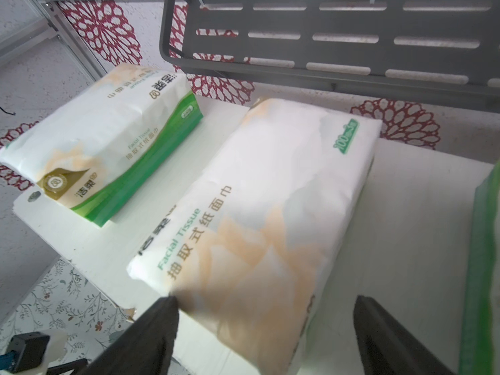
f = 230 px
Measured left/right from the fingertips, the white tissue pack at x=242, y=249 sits 0.011 m left.
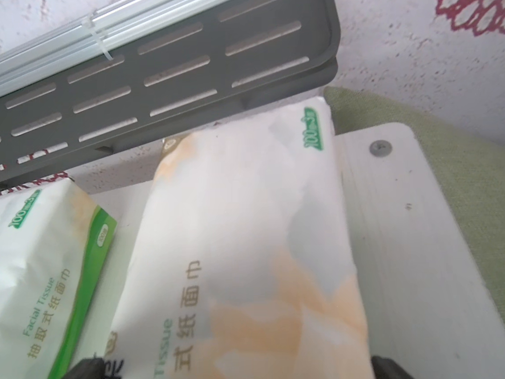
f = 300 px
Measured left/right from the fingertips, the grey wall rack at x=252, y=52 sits 0.014 m right.
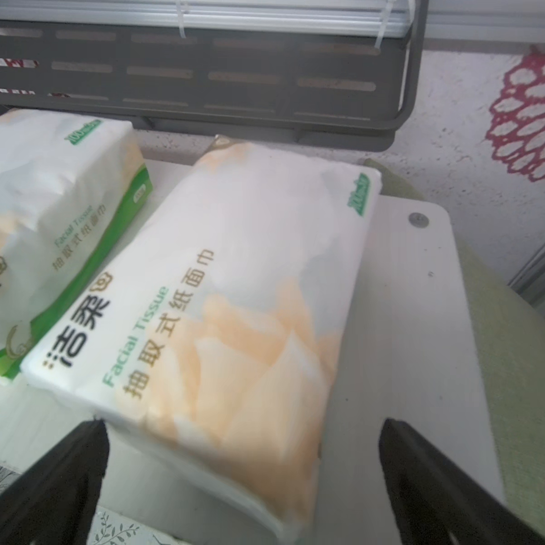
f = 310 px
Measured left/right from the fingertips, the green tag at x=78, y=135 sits 0.090 m left.
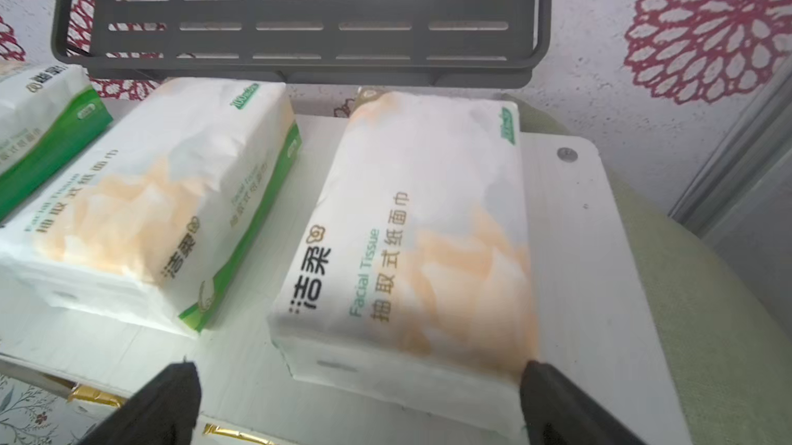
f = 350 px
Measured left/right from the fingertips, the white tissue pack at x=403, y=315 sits 0.014 m right.
